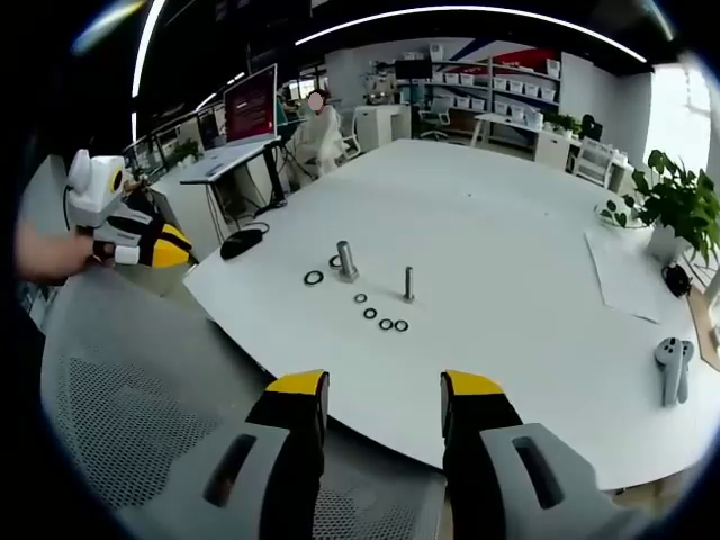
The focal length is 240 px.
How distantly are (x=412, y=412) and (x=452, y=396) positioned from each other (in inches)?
7.01

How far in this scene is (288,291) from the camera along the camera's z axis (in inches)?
14.92

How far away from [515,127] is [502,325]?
524.7cm

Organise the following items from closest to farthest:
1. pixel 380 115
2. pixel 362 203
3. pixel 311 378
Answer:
pixel 311 378
pixel 362 203
pixel 380 115

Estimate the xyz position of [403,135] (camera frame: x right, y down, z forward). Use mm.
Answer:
(501, -2385, 3751)

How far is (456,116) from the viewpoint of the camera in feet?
13.886

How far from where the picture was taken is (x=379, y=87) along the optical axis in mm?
3942

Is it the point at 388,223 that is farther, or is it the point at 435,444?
the point at 388,223

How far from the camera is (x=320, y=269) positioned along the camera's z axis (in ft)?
1.360

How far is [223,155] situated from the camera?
2.049ft

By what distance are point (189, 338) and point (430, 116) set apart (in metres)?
5.382

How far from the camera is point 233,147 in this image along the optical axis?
26.55 inches

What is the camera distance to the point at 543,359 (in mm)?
241

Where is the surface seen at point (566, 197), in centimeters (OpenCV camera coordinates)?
(64.8, -24.2, 58.3)

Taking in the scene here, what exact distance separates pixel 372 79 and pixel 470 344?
554.5cm

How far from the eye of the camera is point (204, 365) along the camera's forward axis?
276 mm

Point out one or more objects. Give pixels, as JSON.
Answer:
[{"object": "chair", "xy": [135, 383]}]

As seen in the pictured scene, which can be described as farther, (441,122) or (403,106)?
(441,122)
